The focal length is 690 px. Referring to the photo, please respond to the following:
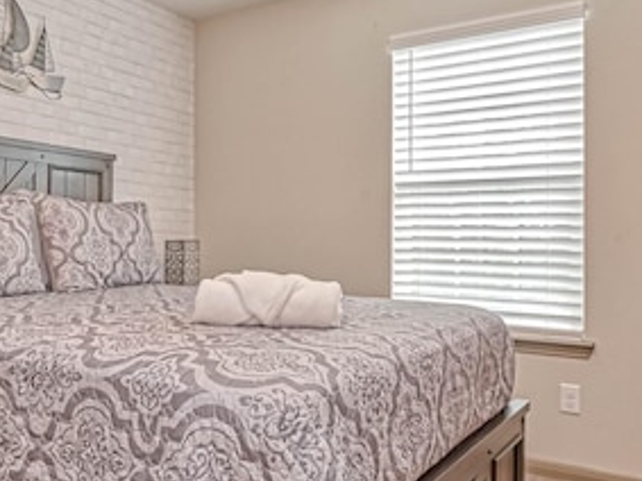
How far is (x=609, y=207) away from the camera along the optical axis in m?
3.39

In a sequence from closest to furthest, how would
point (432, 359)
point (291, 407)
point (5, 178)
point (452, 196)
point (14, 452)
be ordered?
point (291, 407) < point (14, 452) < point (432, 359) < point (5, 178) < point (452, 196)

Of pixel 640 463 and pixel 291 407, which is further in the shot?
pixel 640 463

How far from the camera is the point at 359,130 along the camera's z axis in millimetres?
3967

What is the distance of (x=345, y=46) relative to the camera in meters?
4.00

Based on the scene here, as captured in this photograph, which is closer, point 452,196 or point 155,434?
point 155,434

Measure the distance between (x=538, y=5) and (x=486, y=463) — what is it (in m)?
2.28

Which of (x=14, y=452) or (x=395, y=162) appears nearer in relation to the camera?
(x=14, y=452)

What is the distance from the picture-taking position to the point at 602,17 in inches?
134

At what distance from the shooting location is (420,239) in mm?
3817

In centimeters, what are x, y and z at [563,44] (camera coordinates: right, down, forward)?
(110, -92, 348)

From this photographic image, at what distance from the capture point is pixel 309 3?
13.5ft

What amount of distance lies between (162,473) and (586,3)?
304 cm

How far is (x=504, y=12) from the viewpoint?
358 cm

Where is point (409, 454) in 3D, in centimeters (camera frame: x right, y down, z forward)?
(19, 48, 161)

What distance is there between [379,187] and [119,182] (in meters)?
1.51

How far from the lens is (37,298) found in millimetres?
2434

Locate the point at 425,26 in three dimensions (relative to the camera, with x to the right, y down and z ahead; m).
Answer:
(0.52, -1.13, 3.77)

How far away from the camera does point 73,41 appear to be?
360 cm

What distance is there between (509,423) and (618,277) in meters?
1.23

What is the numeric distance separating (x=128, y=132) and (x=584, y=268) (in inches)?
99.9

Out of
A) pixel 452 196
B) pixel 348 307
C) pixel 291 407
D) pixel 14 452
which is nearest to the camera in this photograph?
pixel 291 407

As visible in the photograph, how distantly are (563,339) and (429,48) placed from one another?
1597mm
